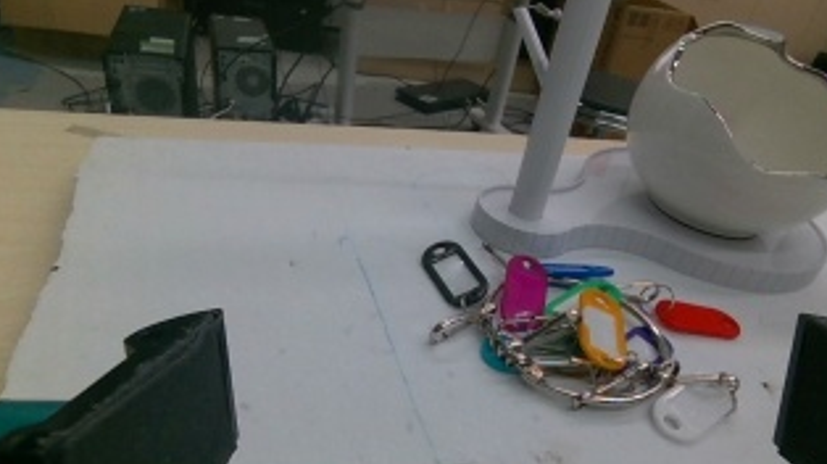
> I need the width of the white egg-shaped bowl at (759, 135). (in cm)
Somewhere near 12.7 cm.
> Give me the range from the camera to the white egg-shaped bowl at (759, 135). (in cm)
The depth is 38.9 cm.
